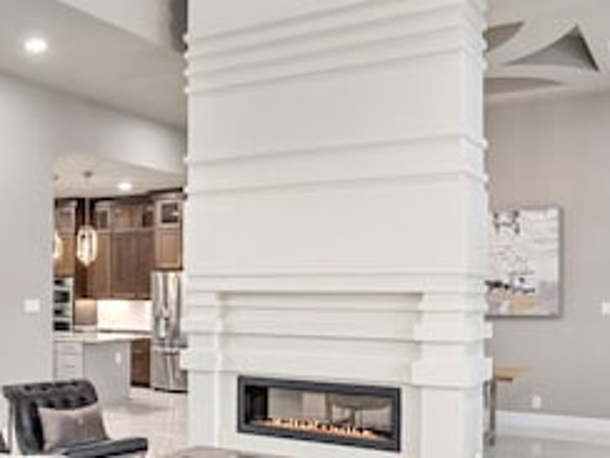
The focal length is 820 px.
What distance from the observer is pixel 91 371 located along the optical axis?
9.70m

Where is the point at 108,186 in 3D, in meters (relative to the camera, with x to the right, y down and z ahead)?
(-2.70, -0.59, 11.15)

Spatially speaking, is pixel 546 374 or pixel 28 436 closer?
pixel 28 436

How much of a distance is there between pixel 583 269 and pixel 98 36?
5.43m

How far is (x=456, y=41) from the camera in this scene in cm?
544

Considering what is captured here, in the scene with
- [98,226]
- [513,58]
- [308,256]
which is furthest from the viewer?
[98,226]

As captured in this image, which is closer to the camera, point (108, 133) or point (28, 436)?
point (28, 436)

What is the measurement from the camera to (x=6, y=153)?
23.1 feet

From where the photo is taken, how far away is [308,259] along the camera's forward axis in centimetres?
576

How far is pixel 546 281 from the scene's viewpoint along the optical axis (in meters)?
9.09

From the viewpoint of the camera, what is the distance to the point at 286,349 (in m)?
5.89

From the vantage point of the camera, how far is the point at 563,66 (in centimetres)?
804

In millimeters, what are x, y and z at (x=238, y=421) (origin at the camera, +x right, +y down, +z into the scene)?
(-494, 1431, 6047)

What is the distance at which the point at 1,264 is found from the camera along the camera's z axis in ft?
22.4

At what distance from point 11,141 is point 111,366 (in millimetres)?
3949

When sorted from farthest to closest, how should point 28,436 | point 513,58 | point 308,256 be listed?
point 513,58
point 308,256
point 28,436

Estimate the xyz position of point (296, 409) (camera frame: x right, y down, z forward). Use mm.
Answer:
(-72, 1306, 5971)

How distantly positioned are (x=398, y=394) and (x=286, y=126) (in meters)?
1.97

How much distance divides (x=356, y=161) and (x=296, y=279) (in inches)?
34.3

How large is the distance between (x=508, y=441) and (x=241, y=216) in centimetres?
385

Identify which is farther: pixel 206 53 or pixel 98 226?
pixel 98 226

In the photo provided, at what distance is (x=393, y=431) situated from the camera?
18.2ft

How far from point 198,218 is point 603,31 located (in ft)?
11.1
